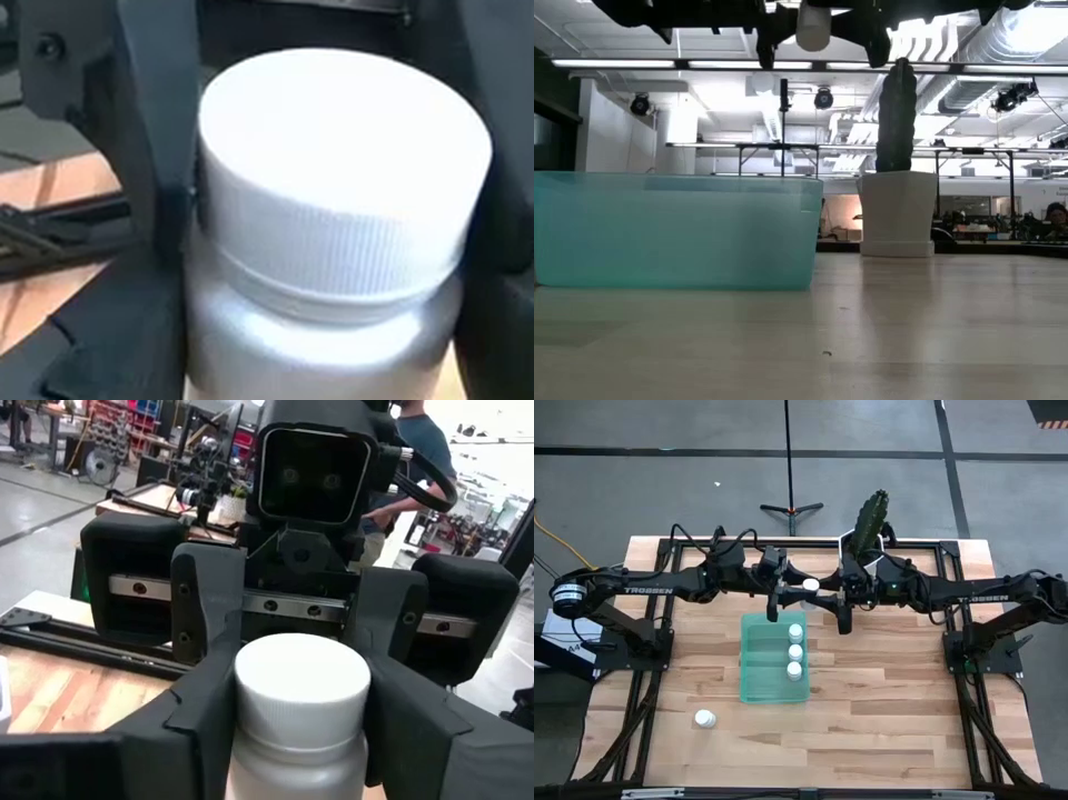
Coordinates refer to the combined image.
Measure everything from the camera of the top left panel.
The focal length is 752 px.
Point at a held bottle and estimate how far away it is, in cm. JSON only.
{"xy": [341, 262], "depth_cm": 7.5}
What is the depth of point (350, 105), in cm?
8.6
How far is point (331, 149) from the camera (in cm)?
7.9
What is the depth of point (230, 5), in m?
0.153
